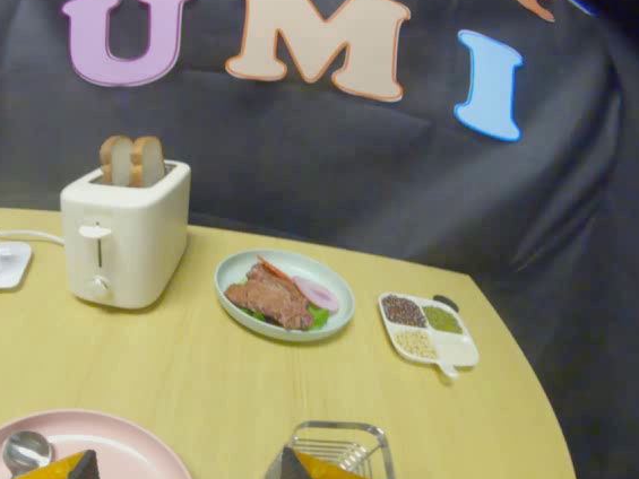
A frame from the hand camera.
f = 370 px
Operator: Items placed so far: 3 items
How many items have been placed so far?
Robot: A total of 3 items have been placed so far.
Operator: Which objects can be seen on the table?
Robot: The table holds a toaster with bread, a bowl of food, a divided dish of grains or seeds, a wire basket, and a plate with a metal utensil on it.
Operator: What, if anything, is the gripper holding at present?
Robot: Nothing apparent.
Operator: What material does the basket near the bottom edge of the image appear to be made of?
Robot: The basket appears to be made of metal wire.
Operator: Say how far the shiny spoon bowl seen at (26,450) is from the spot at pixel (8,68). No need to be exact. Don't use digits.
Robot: ninety centimetres
